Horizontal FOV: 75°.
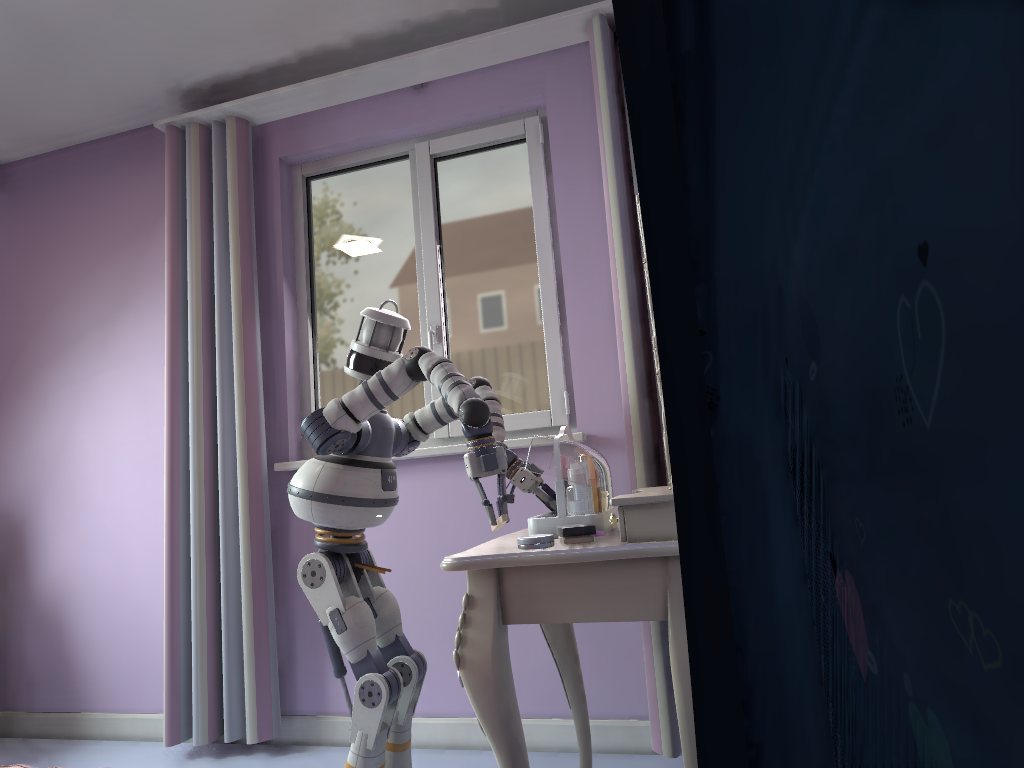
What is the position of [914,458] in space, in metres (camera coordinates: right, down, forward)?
(0.289, 0.053, 0.478)

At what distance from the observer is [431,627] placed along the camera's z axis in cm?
235.8

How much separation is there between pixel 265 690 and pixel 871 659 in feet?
7.319

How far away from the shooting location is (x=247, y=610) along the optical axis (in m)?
2.381

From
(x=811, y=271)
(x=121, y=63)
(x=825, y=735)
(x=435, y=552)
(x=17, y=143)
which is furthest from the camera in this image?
(x=17, y=143)

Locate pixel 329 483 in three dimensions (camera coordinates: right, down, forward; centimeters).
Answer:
(-47.4, 25.8, 172.8)

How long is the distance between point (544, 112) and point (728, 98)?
6.979 ft

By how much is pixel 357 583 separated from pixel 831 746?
1217 mm

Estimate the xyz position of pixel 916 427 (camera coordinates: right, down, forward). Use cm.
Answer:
(28.3, 3.0, 46.5)

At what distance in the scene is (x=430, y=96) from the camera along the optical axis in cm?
261.2

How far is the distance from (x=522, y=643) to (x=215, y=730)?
1165mm

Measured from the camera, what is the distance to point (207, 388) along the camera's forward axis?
100.58 inches

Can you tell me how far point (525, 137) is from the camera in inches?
101.77

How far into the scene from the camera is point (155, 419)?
9.154 feet

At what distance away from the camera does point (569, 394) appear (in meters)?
2.407

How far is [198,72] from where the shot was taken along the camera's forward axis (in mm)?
2657

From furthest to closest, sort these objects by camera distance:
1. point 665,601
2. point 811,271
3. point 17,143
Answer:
1. point 17,143
2. point 665,601
3. point 811,271

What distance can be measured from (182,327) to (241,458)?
1.954 ft

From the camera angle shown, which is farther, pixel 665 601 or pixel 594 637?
pixel 594 637

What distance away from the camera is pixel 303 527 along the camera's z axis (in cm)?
254.2

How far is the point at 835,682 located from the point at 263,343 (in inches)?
92.46

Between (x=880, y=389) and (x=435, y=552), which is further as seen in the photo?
(x=435, y=552)

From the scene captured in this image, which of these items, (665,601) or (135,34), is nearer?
(665,601)
